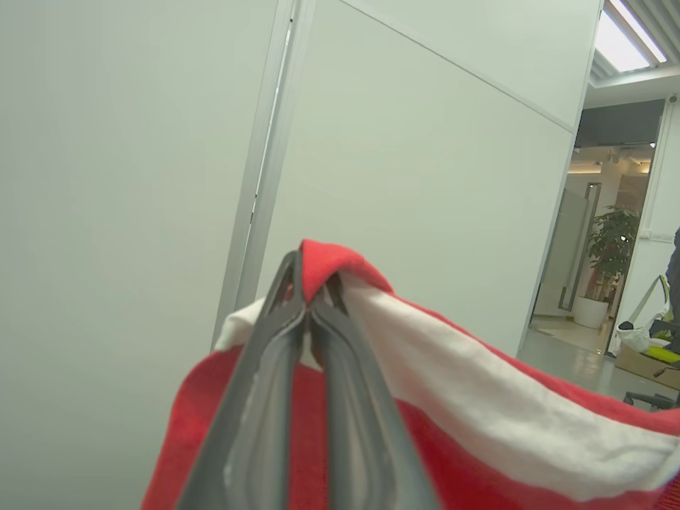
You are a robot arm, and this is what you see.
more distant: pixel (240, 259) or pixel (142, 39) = Pixel (240, 259)
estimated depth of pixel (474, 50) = 96.0 cm
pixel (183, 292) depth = 61.7 cm
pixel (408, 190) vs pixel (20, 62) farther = Pixel (408, 190)
